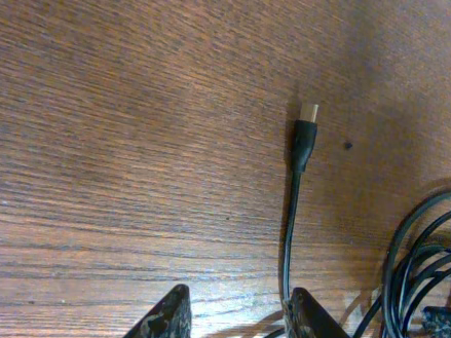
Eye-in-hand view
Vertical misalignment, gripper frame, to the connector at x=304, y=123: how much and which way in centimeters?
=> Roughly 3.3 cm up.
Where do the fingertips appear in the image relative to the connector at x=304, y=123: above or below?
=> The fingertips appear below the connector at x=304, y=123 in the image.
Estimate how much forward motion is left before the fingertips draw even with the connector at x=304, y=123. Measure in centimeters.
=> Still 7.1 cm.
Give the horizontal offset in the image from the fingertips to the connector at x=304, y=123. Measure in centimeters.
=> From here, 2.6 cm to the right.
